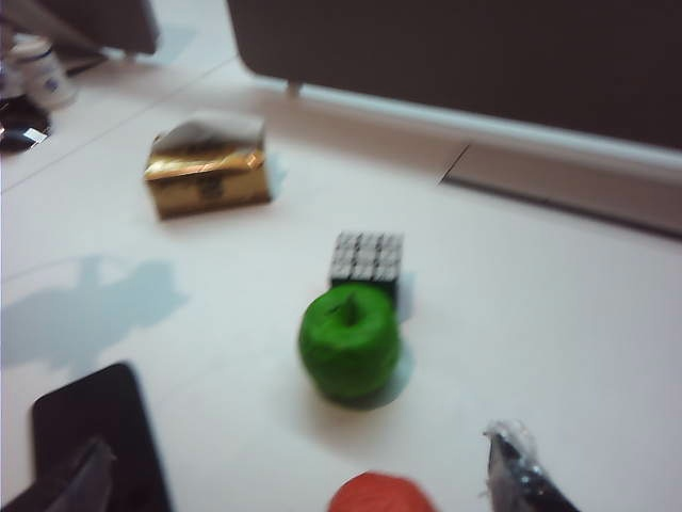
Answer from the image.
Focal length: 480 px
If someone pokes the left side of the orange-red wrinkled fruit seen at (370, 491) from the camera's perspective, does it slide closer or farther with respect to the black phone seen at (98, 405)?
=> farther
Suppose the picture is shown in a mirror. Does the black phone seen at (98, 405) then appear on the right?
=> yes
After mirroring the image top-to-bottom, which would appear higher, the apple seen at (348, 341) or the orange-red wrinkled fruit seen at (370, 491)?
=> the orange-red wrinkled fruit
